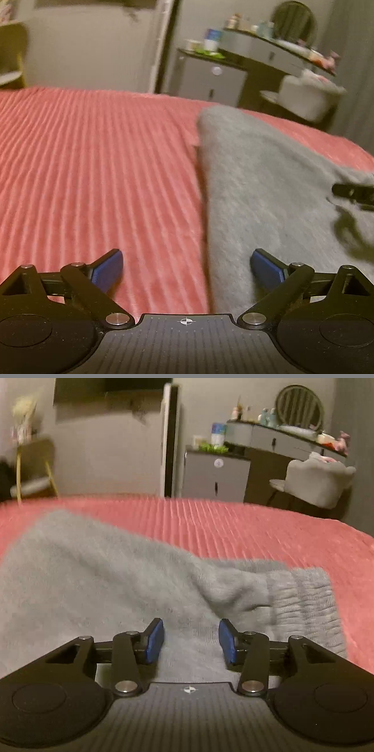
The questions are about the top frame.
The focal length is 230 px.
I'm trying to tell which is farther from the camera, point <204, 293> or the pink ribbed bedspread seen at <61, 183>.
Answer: I'd go with the pink ribbed bedspread seen at <61, 183>.
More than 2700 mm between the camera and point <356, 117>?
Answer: no
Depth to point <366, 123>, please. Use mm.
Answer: Looks like 1173 mm.
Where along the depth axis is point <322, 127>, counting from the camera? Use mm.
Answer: Its depth is about 1585 mm.
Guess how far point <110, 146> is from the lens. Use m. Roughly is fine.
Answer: Depth: 0.31 m.
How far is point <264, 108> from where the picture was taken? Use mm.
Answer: I'd estimate 1584 mm.
